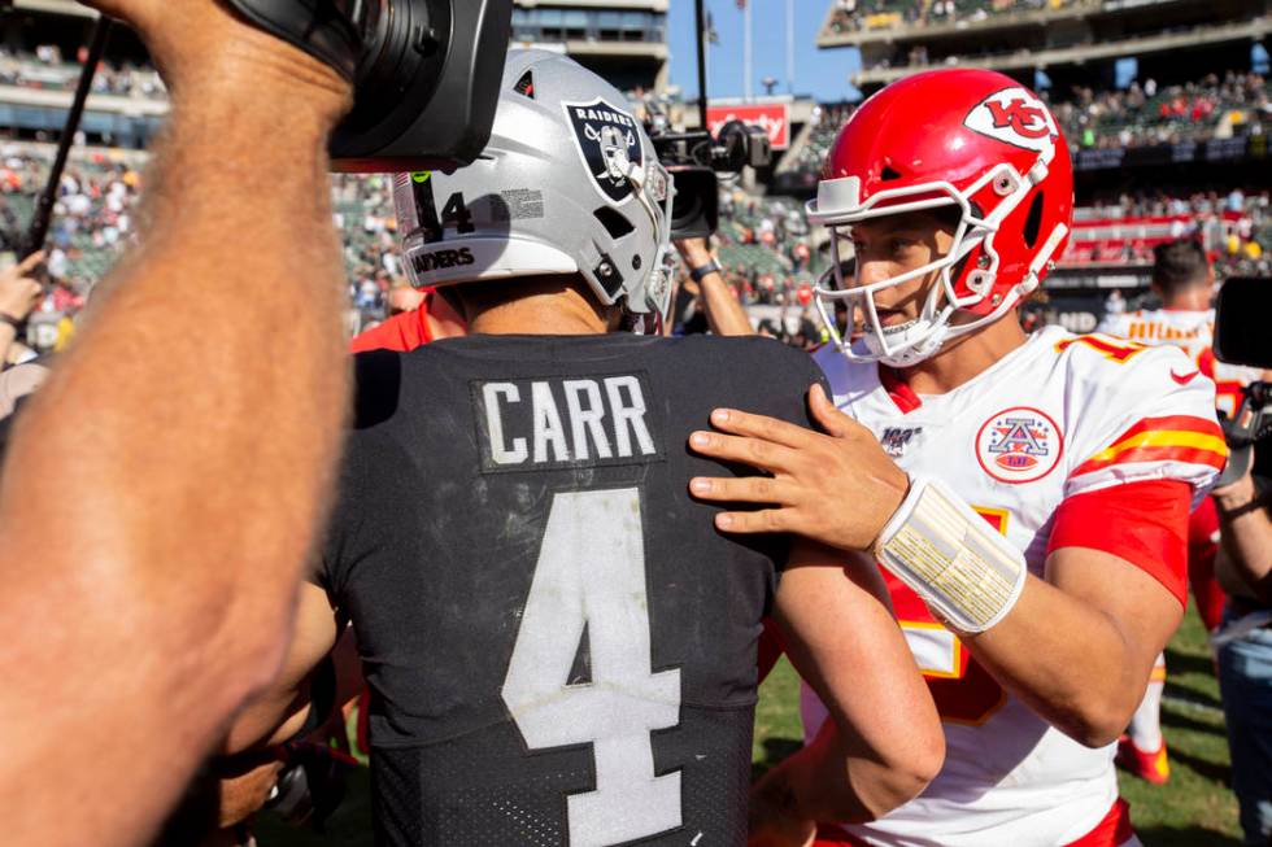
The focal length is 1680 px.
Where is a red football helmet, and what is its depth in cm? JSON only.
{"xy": [963, 174], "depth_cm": 177.1}
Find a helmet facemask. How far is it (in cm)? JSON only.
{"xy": [945, 266], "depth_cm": 175.6}
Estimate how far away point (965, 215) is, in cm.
175.5
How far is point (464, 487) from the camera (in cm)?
128.7
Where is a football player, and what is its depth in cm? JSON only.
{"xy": [988, 465], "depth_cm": 172.0}
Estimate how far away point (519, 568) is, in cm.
129.7
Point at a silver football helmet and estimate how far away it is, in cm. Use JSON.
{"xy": [549, 195], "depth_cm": 146.4}
